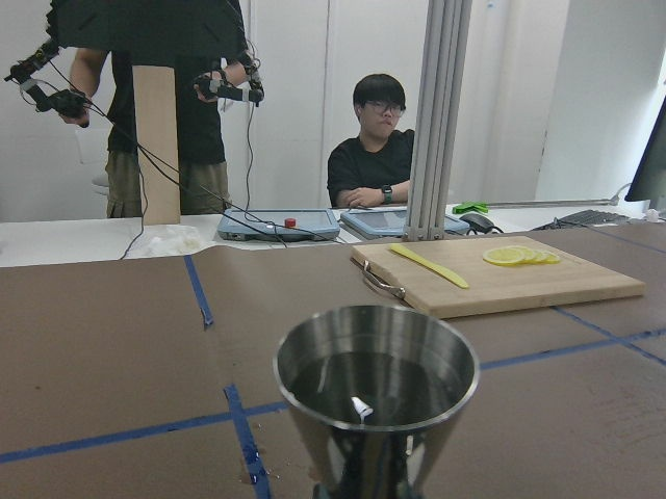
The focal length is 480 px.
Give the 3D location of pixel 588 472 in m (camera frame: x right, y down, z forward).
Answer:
(0.171, 0.148, 0.324)

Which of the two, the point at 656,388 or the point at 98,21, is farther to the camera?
the point at 98,21

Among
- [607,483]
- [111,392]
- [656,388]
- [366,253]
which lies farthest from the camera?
[366,253]

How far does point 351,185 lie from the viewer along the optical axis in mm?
1857

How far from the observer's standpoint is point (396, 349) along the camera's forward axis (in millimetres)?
214

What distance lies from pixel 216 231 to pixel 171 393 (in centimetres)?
80.3

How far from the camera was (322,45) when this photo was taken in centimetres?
257.6

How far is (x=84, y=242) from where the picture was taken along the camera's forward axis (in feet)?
3.631

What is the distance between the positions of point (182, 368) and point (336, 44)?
8.203ft

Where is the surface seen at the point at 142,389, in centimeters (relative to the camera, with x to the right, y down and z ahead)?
(-15.5, 11.1, 39.3)

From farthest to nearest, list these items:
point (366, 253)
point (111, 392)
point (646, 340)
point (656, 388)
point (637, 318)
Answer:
point (366, 253)
point (637, 318)
point (646, 340)
point (656, 388)
point (111, 392)

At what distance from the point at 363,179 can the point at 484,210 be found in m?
0.506

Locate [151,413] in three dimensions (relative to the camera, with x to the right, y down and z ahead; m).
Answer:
(-0.137, 0.121, 0.364)

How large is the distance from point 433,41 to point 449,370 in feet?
2.146

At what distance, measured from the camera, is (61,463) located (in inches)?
12.25

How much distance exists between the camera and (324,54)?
8.513 ft

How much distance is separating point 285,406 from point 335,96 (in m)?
2.510

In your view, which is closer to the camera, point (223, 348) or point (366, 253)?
point (223, 348)

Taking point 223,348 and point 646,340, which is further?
point 646,340

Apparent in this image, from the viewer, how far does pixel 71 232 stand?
1174 mm

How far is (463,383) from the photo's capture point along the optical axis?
190 mm

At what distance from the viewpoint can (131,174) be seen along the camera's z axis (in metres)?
1.521

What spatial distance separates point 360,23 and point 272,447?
2671 millimetres
